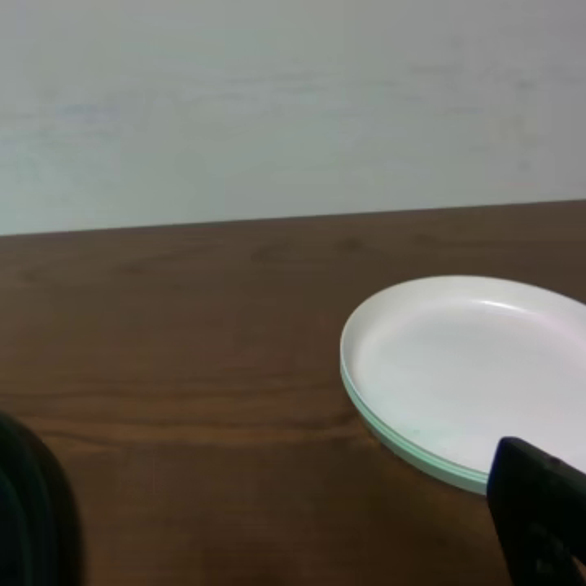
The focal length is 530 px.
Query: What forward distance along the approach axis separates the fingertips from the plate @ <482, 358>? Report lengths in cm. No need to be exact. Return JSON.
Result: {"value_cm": 24}
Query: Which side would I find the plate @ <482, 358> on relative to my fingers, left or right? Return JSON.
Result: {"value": "right"}
